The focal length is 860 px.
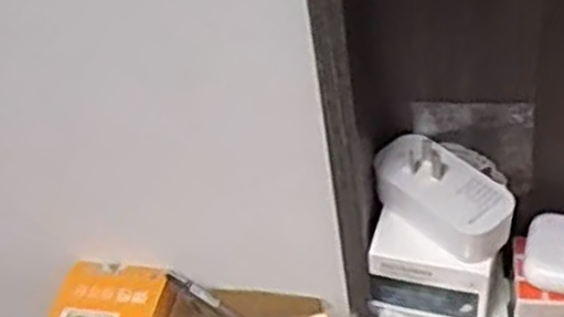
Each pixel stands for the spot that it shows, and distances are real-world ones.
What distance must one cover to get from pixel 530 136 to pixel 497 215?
0.072 m

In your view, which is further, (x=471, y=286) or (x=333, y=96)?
(x=471, y=286)

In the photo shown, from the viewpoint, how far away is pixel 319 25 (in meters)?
0.437

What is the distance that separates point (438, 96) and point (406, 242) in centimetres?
9.6

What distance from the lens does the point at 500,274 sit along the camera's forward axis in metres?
0.591

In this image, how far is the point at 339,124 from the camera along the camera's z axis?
48.2cm

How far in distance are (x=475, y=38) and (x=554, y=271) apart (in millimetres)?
159

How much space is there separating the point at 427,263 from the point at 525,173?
98 millimetres

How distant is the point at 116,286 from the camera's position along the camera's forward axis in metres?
0.651

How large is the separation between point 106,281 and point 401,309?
22.5 centimetres

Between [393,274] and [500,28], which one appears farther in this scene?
[393,274]

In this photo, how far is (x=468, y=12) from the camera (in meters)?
0.496

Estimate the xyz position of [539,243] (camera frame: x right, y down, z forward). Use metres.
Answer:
(0.168, 0.055, 0.553)

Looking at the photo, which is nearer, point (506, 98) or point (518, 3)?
point (518, 3)

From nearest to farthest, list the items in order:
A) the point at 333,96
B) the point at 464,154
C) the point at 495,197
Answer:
1. the point at 333,96
2. the point at 495,197
3. the point at 464,154

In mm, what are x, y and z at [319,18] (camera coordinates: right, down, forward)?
(19, -71, 433)

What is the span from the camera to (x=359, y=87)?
0.542m

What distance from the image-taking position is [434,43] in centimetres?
51.7

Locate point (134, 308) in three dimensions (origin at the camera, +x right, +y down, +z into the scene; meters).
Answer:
(-0.108, 0.110, 0.634)

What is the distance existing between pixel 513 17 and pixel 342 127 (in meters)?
0.119

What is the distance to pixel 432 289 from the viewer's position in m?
0.560

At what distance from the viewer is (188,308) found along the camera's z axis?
65.8 cm

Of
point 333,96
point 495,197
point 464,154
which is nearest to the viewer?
point 333,96
